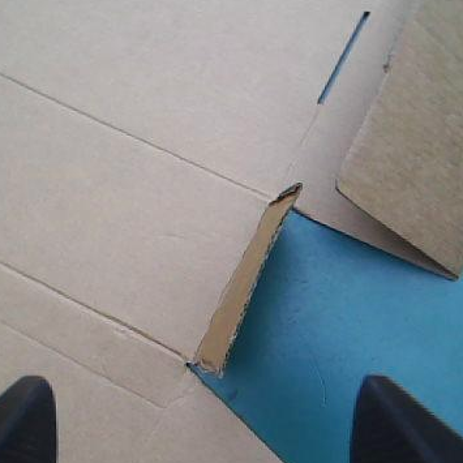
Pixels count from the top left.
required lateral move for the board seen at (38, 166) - Left
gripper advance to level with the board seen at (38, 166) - 0.266 m
